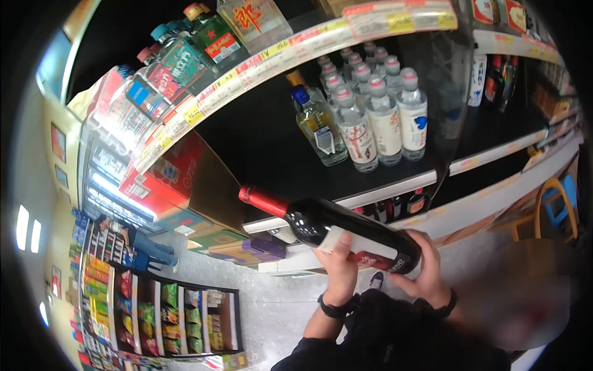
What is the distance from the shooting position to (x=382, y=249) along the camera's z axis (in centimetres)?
24.2

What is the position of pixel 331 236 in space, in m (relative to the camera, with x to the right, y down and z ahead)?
(0.036, 0.064, 0.238)

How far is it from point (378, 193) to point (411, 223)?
0.351m

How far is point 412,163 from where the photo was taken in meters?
0.441

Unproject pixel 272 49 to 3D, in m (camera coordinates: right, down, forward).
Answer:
(-0.031, -0.136, 0.150)

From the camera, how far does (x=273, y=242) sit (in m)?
0.707

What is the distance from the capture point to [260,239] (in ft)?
2.129

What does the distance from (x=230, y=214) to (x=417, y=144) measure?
21.07 inches

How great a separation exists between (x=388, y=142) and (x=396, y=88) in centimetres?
11.6

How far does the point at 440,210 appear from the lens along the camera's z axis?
579 millimetres

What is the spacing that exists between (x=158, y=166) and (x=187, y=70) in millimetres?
227

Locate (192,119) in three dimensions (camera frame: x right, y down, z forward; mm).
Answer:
(-141, -86, 201)

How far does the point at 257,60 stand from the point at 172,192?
362 millimetres

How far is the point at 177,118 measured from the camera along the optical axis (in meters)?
0.199

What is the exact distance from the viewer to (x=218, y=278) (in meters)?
1.935

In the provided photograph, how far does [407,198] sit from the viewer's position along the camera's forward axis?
0.530 meters

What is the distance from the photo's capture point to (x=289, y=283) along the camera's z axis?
1.585 metres

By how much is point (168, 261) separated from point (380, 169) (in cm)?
350.2
